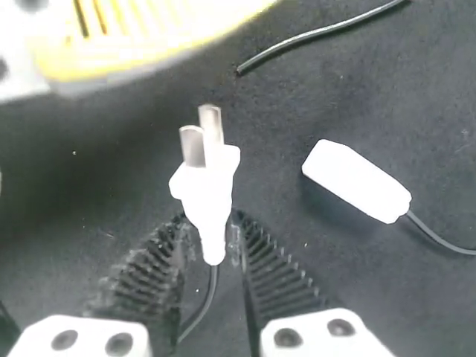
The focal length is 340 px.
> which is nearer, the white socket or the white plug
Looks like the white plug.
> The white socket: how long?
It's 5.4 cm long.
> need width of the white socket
I'd put it at 2.1 cm.
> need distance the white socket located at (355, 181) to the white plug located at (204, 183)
8.1 cm
